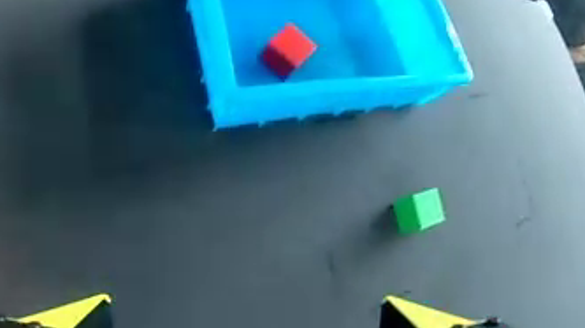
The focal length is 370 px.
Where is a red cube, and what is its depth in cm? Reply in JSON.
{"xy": [285, 49], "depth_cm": 27.2}
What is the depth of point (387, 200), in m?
0.299
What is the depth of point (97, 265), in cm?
22.9
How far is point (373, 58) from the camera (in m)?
0.332
